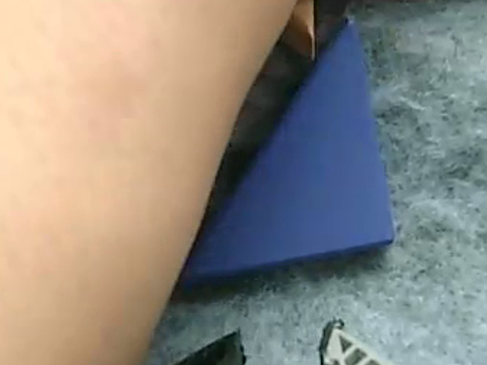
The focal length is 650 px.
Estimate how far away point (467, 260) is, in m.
0.140
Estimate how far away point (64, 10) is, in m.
0.087
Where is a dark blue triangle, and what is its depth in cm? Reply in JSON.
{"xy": [311, 199], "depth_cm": 13.5}
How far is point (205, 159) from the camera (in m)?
0.103
